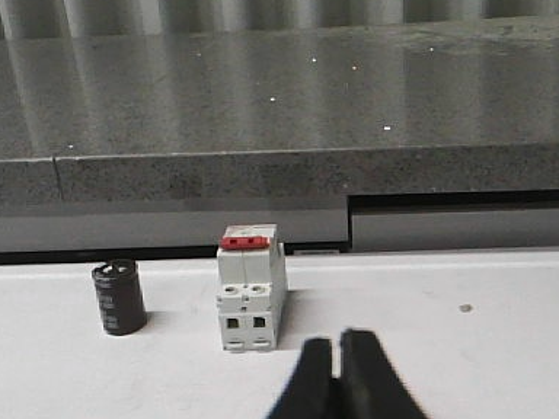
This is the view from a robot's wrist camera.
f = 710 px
(1) I'm about to grab the black cylinder. How wide is it in cm? Leave out the unit.
Solution: 2.7
(2) depth from camera for the black cylinder
I need it in cm. Leave out the unit.
Solution: 48.4
(3) Tell me the actual length of the black cylinder. I need it in cm. Leave out the unit.
Solution: 5.1
